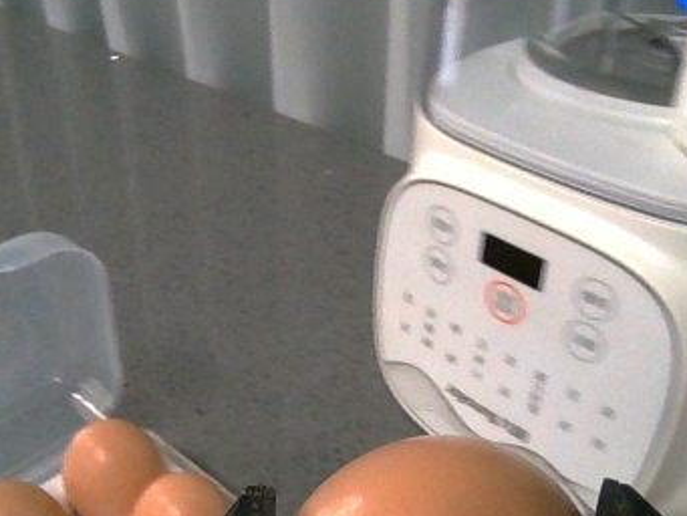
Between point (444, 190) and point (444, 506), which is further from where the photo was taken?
point (444, 190)

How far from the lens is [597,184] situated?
0.935 ft

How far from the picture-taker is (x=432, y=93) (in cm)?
35.0

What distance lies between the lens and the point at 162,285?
543mm

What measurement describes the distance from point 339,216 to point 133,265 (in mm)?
161

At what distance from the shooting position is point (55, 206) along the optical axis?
0.643 m

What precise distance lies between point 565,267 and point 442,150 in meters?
0.075

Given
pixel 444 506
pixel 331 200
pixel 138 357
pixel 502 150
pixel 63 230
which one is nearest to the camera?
pixel 444 506

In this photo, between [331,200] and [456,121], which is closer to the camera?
[456,121]

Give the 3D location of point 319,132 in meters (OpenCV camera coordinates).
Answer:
(-0.022, -0.118, 0.773)

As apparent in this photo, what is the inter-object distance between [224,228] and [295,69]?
0.240 meters

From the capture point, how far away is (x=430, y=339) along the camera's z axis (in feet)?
1.184

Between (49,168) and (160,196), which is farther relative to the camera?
(49,168)

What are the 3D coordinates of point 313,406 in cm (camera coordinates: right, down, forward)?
(-1.6, 8.1, 43.5)

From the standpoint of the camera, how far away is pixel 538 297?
0.998ft

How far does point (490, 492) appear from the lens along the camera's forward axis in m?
0.089

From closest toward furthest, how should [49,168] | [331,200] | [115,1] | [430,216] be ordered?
1. [430,216]
2. [331,200]
3. [49,168]
4. [115,1]

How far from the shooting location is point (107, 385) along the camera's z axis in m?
0.360

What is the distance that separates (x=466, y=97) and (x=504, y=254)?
74 millimetres

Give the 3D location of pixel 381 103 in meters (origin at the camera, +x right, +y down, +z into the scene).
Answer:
(0.035, -0.136, 0.733)

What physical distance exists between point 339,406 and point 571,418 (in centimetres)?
15.5

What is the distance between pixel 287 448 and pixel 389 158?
1.230 ft

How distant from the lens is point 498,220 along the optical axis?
308 mm
